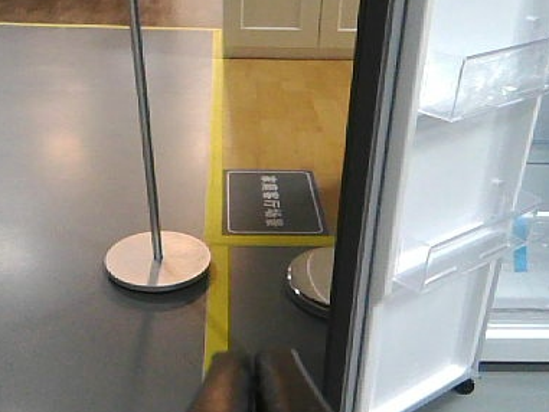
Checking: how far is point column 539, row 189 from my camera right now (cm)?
167.6 centimetres
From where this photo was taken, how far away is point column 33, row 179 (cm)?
225.8 centimetres
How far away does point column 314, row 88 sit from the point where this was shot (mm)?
3200 millimetres
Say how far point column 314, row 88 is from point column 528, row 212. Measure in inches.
77.0 inches
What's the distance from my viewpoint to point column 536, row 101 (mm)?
1102 millimetres
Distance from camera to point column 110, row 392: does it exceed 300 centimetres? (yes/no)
no
